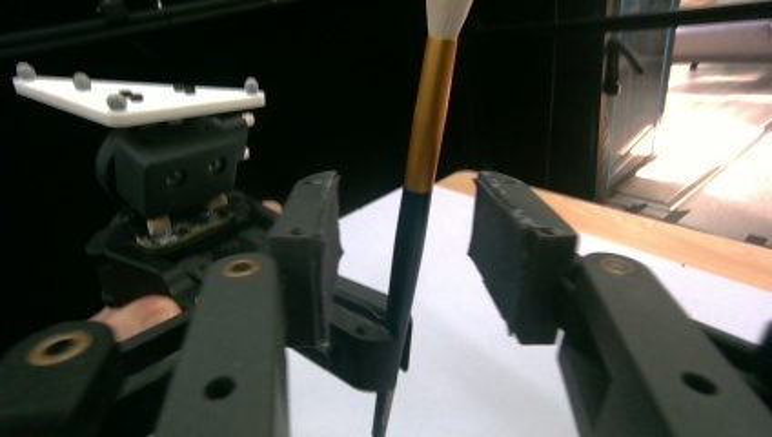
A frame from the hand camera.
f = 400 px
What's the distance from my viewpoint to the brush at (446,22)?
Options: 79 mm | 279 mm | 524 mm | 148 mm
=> 79 mm
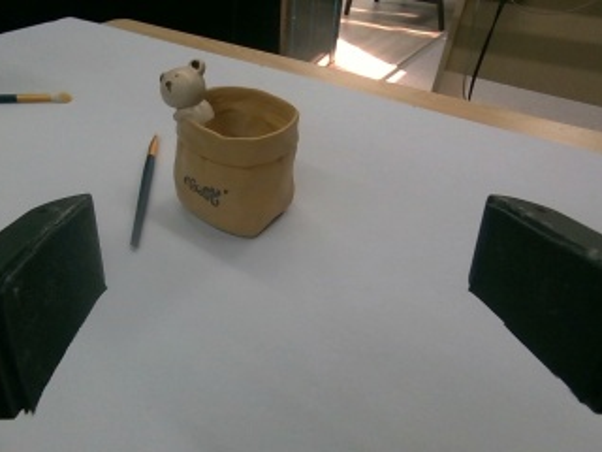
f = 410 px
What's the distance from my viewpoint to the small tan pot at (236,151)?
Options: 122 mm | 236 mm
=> 236 mm
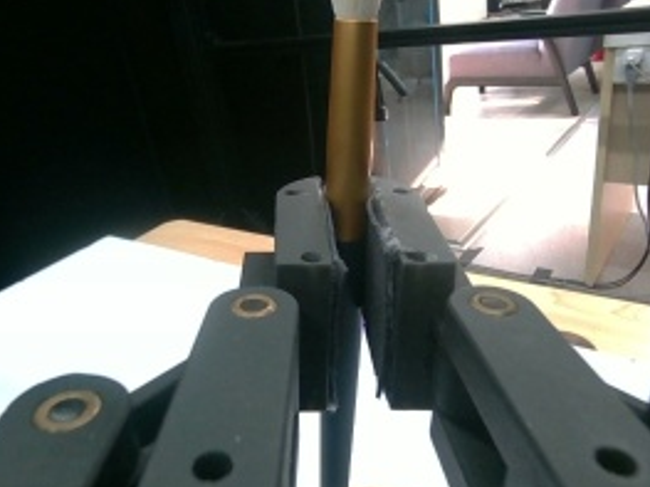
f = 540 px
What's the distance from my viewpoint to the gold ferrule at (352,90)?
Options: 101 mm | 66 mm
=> 101 mm
